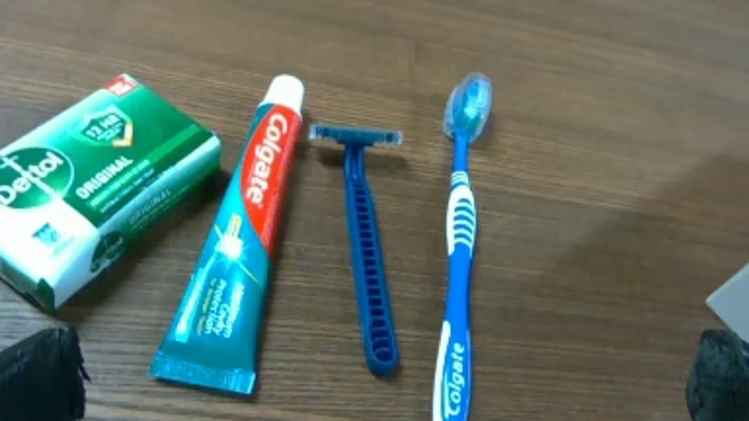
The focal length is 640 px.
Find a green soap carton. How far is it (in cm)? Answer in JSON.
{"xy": [43, 211], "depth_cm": 21.3}
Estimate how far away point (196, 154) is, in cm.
25.1
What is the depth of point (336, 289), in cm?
25.6
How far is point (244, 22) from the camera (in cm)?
35.1
